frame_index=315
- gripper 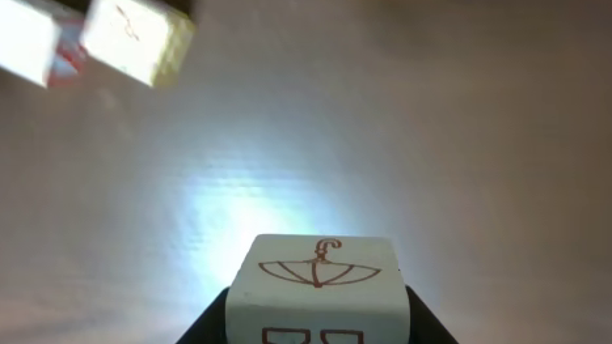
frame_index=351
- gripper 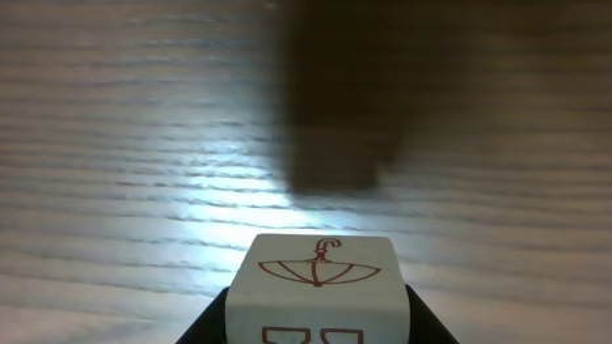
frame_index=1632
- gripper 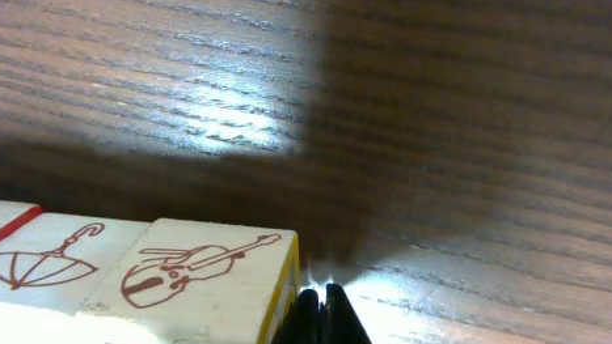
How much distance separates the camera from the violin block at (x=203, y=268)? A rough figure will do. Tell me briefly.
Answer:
Roughly 8 centimetres from the viewpoint.
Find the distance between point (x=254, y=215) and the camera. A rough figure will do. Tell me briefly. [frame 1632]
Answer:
Around 10 centimetres.
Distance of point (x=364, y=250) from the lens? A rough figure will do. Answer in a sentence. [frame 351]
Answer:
It's 9 centimetres away.
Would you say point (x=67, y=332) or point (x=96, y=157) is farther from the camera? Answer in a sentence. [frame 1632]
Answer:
It's point (x=96, y=157).
